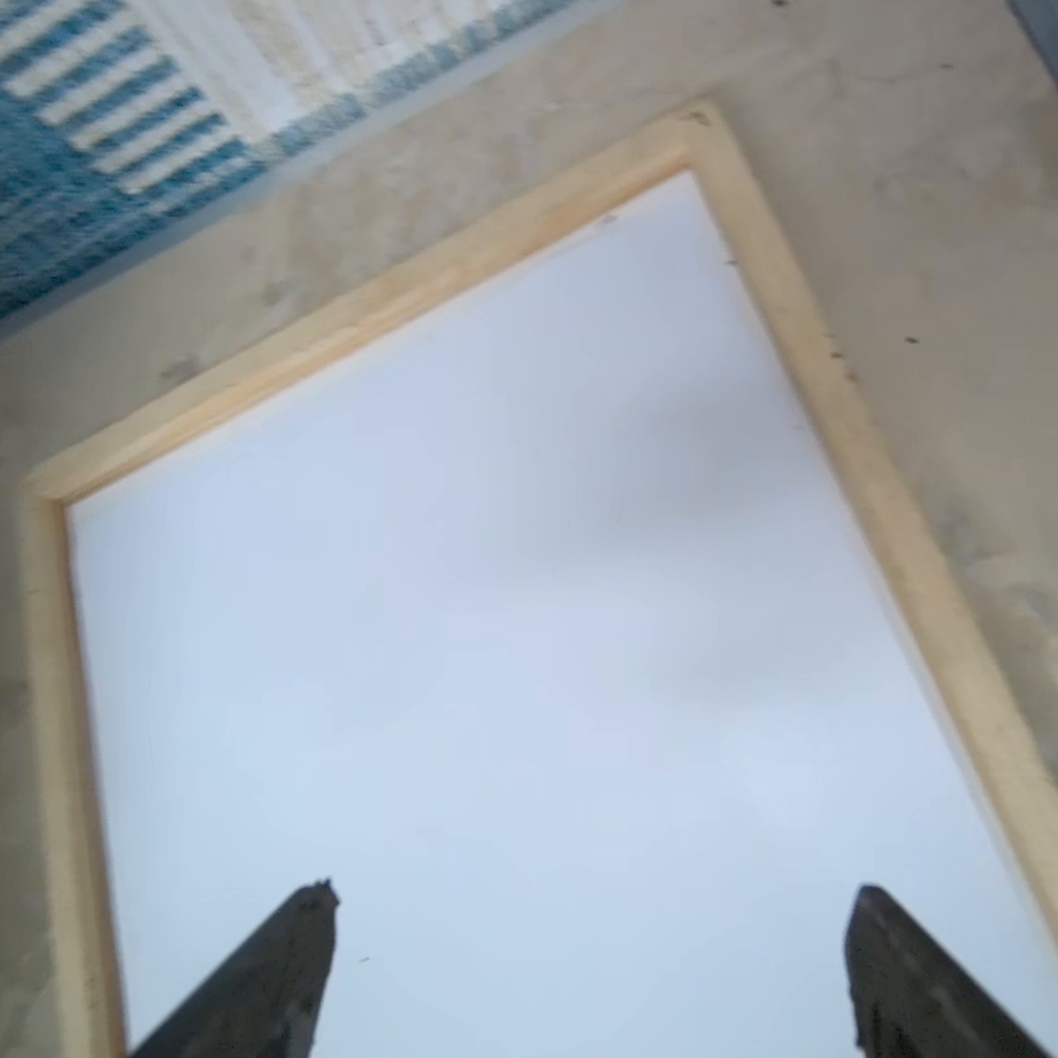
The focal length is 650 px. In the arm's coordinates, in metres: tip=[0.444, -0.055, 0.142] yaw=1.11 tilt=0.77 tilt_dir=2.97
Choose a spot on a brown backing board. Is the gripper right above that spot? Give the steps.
Brown backing board: at (690, 140)
Going straight down, the gripper lands at: (683, 832)
Error right in the picture ~ 0.015 m
Error up in the picture ~ 0.244 m
Picture right, in the arm's axes = (cos(yaw), sin(yaw)) = (cos(1.11), sin(1.11)) = (0.445, 0.896)
Picture up, in the arm's axes = (-sin(yaw), cos(yaw)) = (-0.896, 0.445)
Move = error right * picture right + error up * picture up = 0.015 * (0.445, 0.896) + 0.244 * (-0.896, 0.445) = (-0.212, 0.122) m
Goal = tip + move = (0.444, -0.055) + (-0.212, 0.122) = (0.232, 0.067) m
Length of the move = sqrt((-0.212)**2 + 0.122**2) = 0.245 m
Lined up (within 0.02 m)? 0.245 >= 0.02, so no
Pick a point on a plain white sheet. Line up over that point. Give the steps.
Plain white sheet: at (499, 655)
Going straight down, the gripper lands at: (683, 832)
Error right in the picture ~ -0.065 m
Error up in the picture ~ 0.056 m
Picture right, in the arm's axes = (cos(yaw), sin(yaw)) = (cos(1.11), sin(1.11)) = (0.445, 0.896)
Picture up, in the arm's axes = (-sin(yaw), cos(yaw)) = (-0.896, 0.445)
Move = error right * picture right + error up * picture up = -0.065 * (0.445, 0.896) + 0.056 * (-0.896, 0.445) = (-0.079, -0.033) m
Goal = tip + move = (0.444, -0.055) + (-0.079, -0.033) = (0.365, -0.088) m
Length of the move = sqrt((-0.079)**2 + (-0.033)**2) = 0.086 m
Lined up before moving (within 0.02 m)? 0.086 >= 0.02, so no
